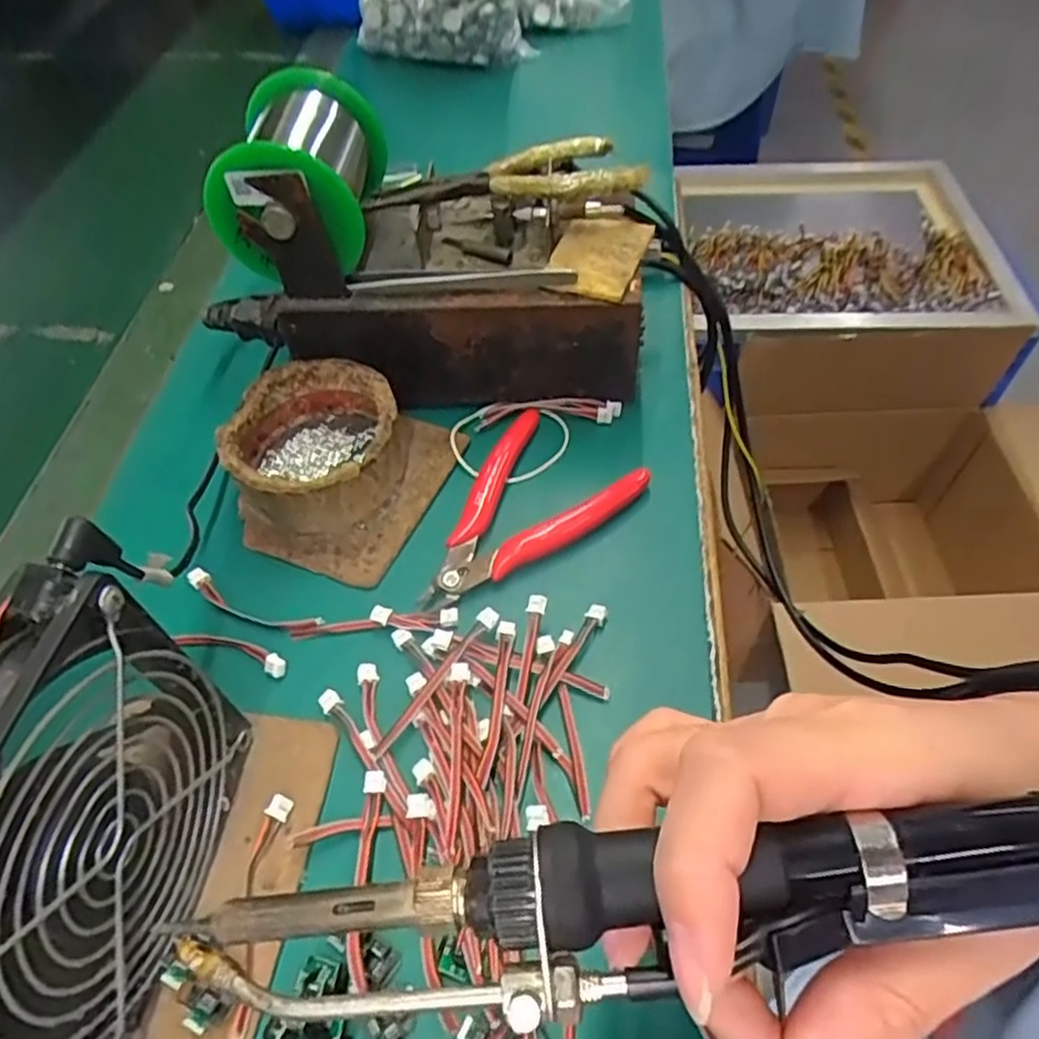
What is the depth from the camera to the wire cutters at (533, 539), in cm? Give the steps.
Edges: (533, 409), (426, 607)
True size parallel to the image plane ≈ 10.7 cm
Size in the image = √((533 - 426)² + (607 - 409)²) = 225 px
Focal length ≈ 730 px
Distance = focal length · true size / size in the image = 730 · 10.7 / 225 = 34.7 cm
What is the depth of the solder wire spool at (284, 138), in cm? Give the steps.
Edges: (277, 70), (277, 279)
True size parallel to the image plane ≈ 9.9 cm
Size in the image = 279 - 70 = 209 px
Distance = focal length · true size / size in the image = 730 · 9.9 / 209 = 34.6 cm
